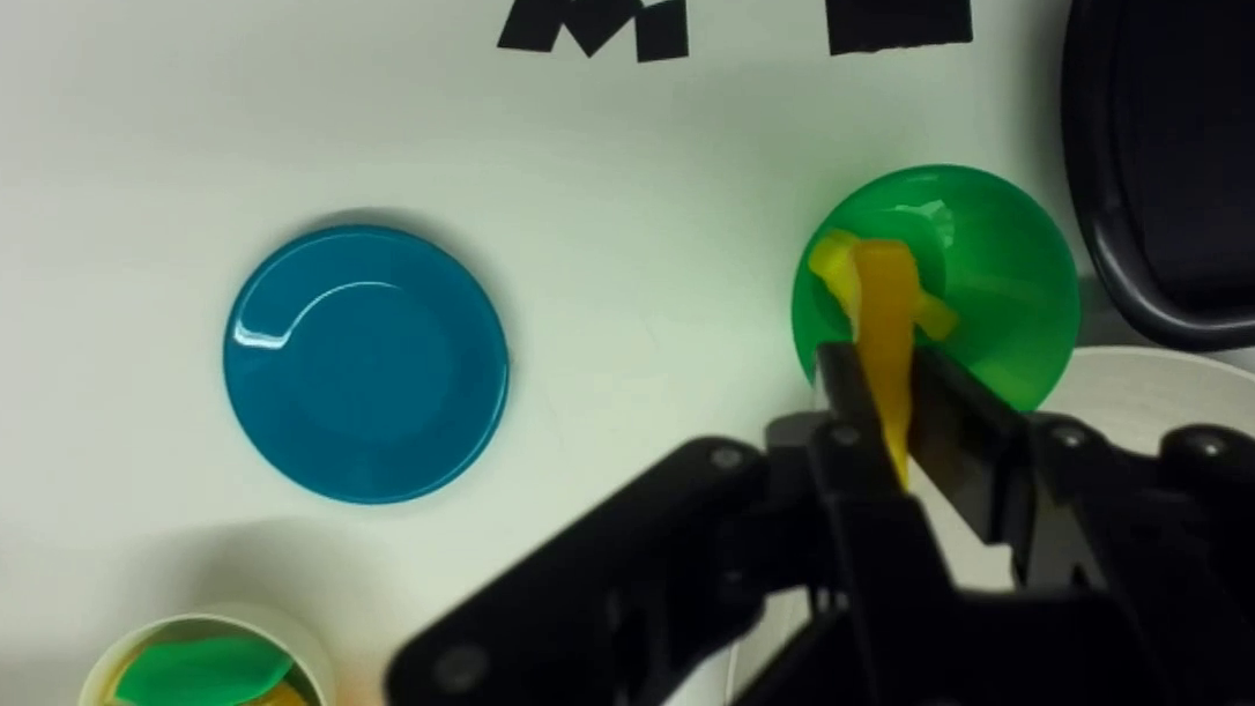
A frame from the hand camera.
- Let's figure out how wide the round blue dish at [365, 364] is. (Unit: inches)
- 3.9 inches
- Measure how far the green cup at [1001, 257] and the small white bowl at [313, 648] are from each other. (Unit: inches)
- 10.4 inches
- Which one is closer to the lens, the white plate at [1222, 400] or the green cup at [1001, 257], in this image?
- The green cup
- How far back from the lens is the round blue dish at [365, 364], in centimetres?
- 29.8 centimetres
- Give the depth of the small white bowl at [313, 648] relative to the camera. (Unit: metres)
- 0.292 metres
